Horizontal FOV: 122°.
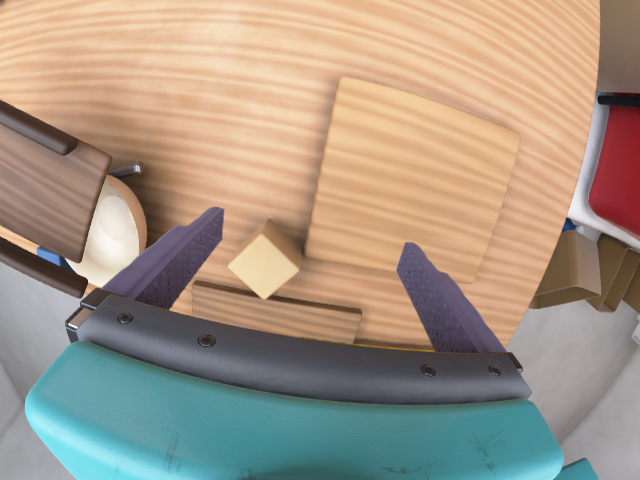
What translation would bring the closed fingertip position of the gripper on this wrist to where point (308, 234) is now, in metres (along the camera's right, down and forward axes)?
(-0.007, -0.006, 0.083)

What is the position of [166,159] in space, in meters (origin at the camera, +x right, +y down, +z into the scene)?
(-0.161, -0.084, 0.278)

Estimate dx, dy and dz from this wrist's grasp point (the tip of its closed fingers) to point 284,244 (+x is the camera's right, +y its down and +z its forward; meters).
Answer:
(-0.029, 0.004, 0.074)

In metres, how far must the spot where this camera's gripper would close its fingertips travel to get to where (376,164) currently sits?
0.106

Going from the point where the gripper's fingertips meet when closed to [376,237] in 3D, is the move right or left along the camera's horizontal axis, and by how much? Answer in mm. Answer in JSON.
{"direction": "right", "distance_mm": 60}

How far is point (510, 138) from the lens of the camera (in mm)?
253

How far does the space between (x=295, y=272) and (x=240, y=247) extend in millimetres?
65

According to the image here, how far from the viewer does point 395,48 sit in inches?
9.50

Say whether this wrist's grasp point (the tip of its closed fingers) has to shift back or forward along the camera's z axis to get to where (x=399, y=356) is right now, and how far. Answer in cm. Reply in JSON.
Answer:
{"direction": "back", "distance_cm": 13.2}

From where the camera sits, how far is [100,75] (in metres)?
0.237

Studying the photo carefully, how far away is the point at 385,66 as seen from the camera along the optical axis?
24.8 cm

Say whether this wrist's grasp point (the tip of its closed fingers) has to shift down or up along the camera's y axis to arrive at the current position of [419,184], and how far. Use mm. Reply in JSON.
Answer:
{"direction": "up", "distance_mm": 53}

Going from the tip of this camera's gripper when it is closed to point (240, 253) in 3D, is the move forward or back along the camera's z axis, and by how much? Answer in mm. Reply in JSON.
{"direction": "forward", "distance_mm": 57}

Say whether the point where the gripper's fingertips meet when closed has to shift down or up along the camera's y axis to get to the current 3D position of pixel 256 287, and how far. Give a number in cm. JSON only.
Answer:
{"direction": "down", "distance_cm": 4.4}

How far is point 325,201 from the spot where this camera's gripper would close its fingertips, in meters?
0.079

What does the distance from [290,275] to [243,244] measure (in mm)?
61

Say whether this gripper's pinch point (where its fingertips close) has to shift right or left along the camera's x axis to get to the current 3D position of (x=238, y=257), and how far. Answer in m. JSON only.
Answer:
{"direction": "left", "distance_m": 0.069}

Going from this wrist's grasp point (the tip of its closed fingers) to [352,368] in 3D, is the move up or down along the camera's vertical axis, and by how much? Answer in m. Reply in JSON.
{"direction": "down", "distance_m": 0.032}

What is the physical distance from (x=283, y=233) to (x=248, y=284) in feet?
0.207

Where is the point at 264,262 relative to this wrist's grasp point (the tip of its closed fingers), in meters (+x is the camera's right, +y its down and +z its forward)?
(-0.045, 0.020, 0.059)
